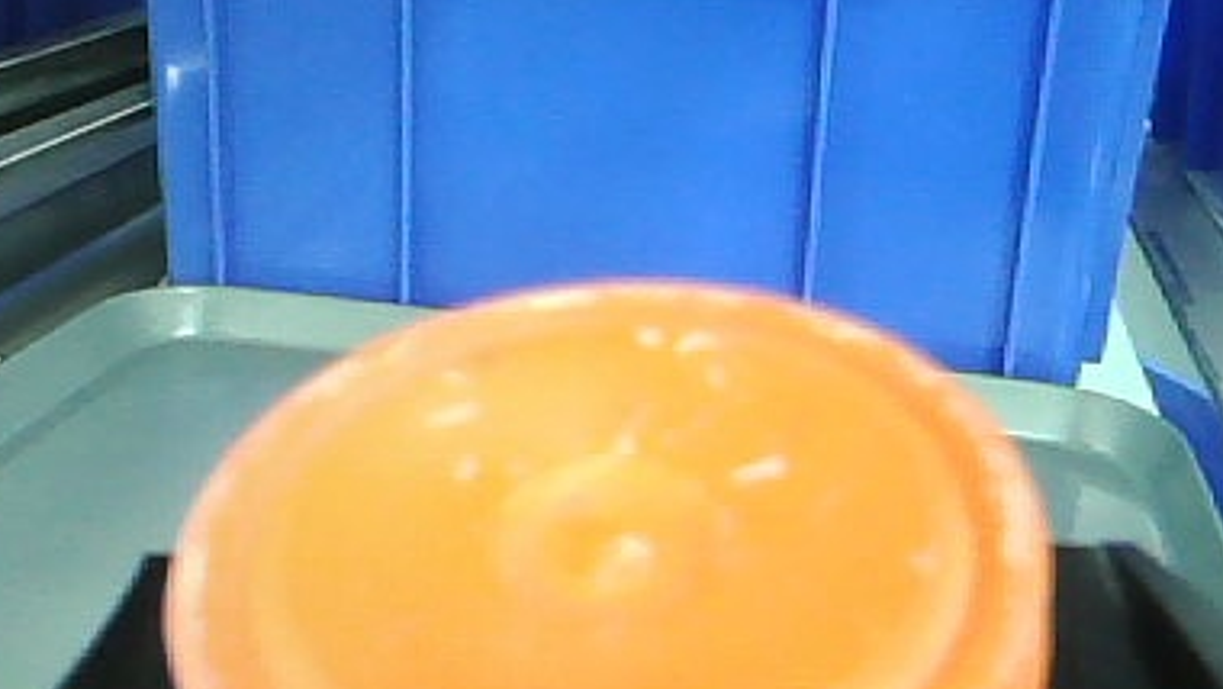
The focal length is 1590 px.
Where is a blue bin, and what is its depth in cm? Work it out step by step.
Location: (838, 62)
Edge pixels: (153, 11), (1138, 122)
Size in the image = sqrt((1138 - 153)^2 + (122 - 11)^2) = 991 px
Actual size ≈ 32.7 cm
Distance = focal length * actual size / size in the image = 1590 * 32.7 / 991 = 52.5 cm
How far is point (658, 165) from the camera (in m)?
0.539
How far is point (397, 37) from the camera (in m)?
0.534
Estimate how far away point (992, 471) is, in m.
0.090
